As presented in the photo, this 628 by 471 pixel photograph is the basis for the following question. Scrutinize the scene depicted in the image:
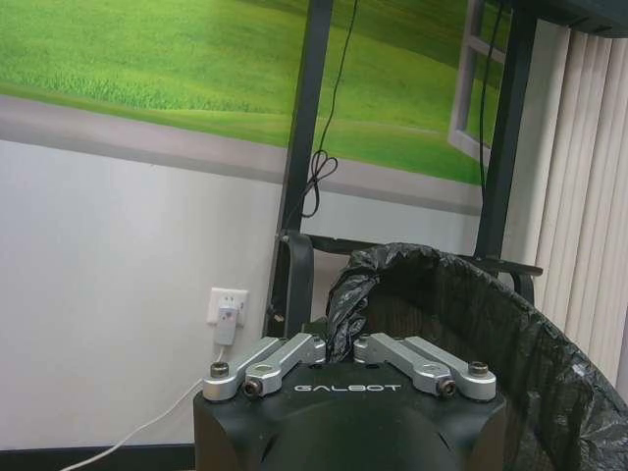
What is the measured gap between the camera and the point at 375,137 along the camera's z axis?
0.957 m

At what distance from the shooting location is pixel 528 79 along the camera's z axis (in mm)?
1006

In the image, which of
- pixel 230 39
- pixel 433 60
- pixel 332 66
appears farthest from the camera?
pixel 433 60

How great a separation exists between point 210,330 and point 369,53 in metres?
0.760

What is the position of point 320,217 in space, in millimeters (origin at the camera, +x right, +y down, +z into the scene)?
(10, -56, 935)

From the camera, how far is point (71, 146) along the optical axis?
771mm

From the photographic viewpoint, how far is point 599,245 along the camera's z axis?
100.4cm

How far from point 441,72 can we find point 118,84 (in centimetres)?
76.7

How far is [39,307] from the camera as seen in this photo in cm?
78.1

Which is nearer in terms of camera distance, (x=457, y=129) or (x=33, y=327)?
(x=33, y=327)

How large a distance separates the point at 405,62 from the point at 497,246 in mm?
514

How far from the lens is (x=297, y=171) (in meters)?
0.767

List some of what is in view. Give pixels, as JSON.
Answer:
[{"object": "bin", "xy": [510, 343]}]

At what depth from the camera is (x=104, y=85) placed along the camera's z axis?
2.551 feet

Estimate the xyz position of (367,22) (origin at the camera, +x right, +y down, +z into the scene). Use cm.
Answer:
(12.4, -52.7, 92.2)

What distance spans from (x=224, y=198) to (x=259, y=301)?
253 millimetres

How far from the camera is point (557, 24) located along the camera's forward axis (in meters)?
0.883

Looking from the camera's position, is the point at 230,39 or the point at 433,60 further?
the point at 433,60
